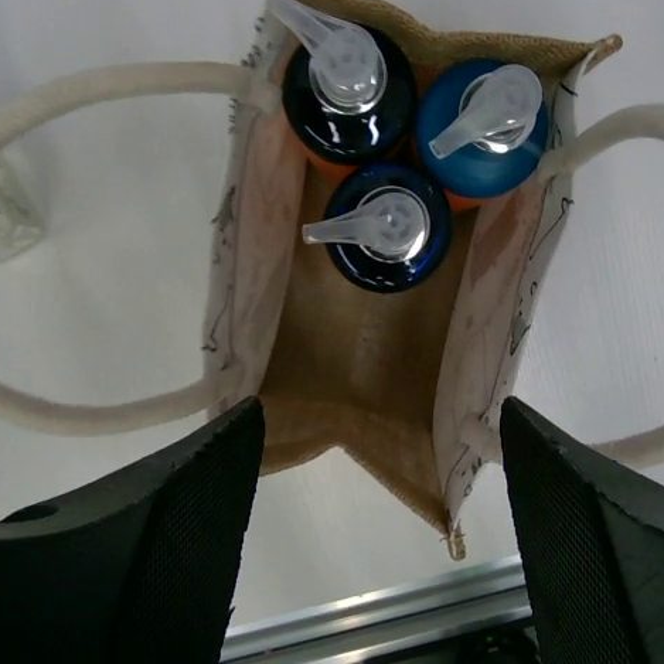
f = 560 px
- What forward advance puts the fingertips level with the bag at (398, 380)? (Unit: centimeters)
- 13.4 centimeters
